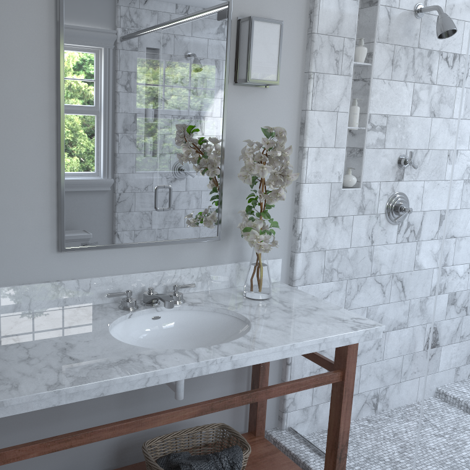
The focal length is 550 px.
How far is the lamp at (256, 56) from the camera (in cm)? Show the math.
Edge pixels: (261, 17), (256, 85)
Real size ≈ 27.9 cm
Size in the image = √((261 − 256)² + (85 − 17)²) = 68 px
Distance from the camera = focal length × real size ÷ size in the image = 550 × 27.9 ÷ 68 = 225.7 cm
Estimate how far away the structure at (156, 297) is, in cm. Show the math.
Edge pixels: (106, 295), (194, 286)
Real size ≈ 35.0 cm
Size in the image = √((194 − 106)² + (295 − 286)²) = 88 px
Distance from the camera = focal length × real size ÷ size in the image = 550 × 35.0 ÷ 88 = 218.8 cm
